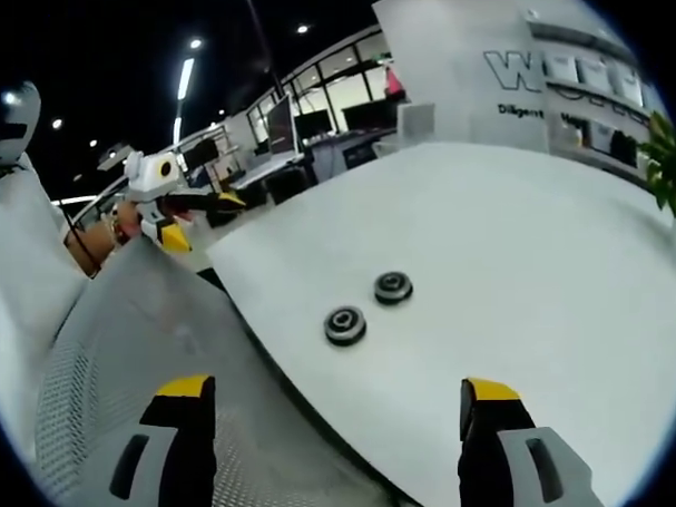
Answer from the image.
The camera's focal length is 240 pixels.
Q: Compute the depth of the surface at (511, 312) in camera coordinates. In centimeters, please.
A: about 19.1 cm
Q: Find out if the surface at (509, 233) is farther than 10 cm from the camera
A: yes
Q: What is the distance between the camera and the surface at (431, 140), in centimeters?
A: about 176.2 cm
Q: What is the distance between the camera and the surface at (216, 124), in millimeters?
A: about 4339 mm
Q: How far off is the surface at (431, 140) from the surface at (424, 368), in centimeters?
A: about 205.2 cm
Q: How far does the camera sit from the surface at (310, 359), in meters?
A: about 0.220 m
